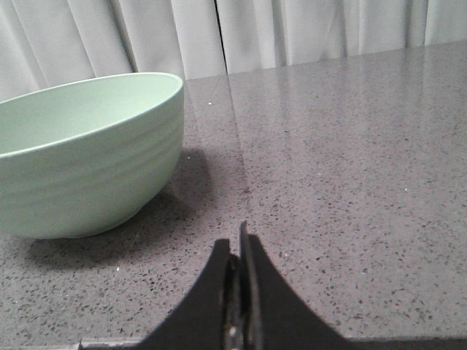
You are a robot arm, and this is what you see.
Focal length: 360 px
Q: What's the remaining forward stroke to the bowl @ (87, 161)?
A: ~10.5 cm
Q: Side offset from my fingertips to the bowl?
A: Left by 9.0 cm
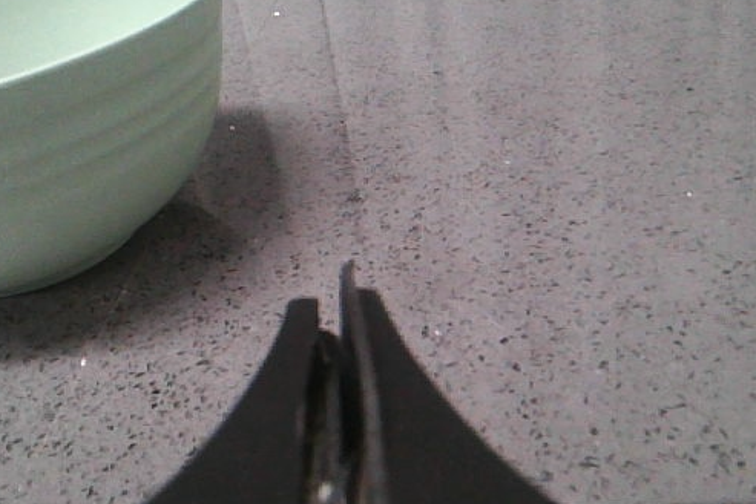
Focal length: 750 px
Q: What's the remaining forward stroke to the bowl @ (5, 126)?
A: ~10.2 cm
Q: Side offset from my fingertips to the bowl?
A: Left by 9.2 cm
